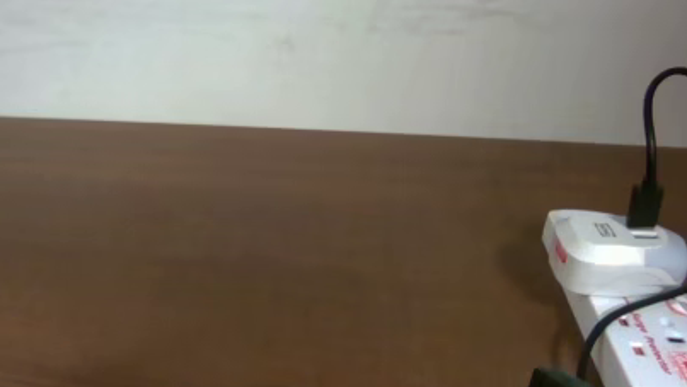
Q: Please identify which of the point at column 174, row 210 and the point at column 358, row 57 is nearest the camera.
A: the point at column 174, row 210
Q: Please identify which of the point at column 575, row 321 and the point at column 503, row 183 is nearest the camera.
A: the point at column 575, row 321
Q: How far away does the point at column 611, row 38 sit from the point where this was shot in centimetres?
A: about 56.3 cm
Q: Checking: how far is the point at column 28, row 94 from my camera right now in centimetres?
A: about 61.4 cm
